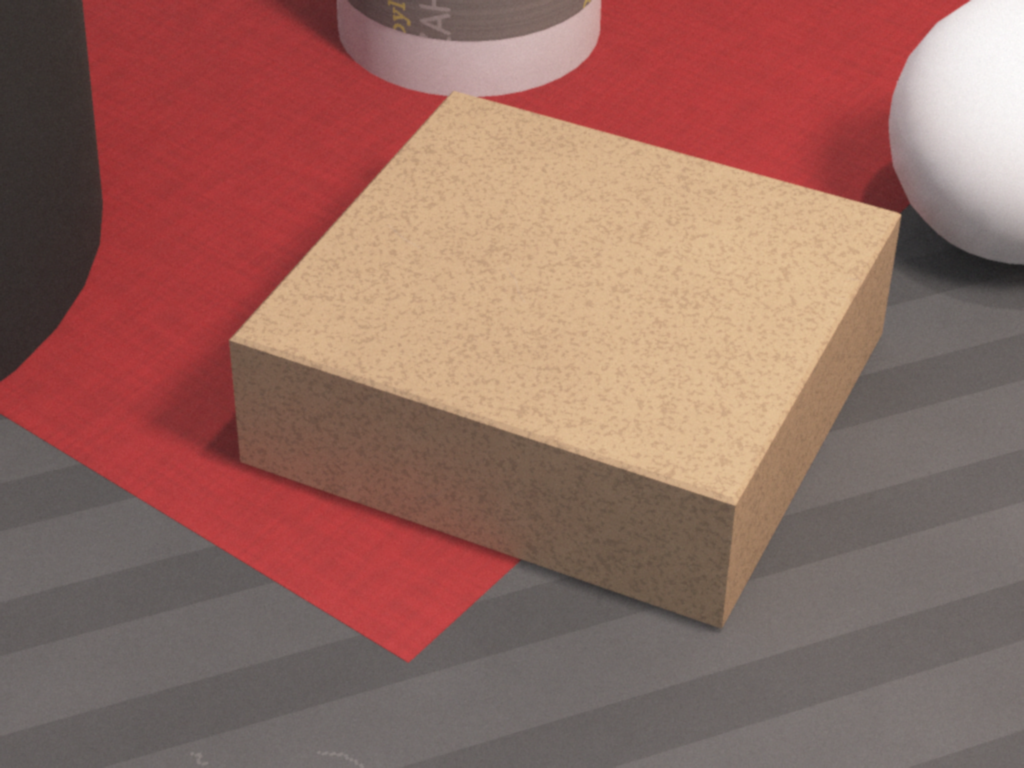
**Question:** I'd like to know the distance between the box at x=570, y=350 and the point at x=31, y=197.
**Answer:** 11.0cm

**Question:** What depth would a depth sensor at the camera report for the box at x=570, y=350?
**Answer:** 39.0cm

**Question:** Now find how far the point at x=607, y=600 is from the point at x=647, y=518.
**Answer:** 2.2cm

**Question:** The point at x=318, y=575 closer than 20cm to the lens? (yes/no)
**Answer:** no

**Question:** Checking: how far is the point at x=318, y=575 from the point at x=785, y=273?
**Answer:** 10.3cm

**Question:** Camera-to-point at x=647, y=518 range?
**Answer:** 37.3cm

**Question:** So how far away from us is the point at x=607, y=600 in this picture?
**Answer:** 38.8cm

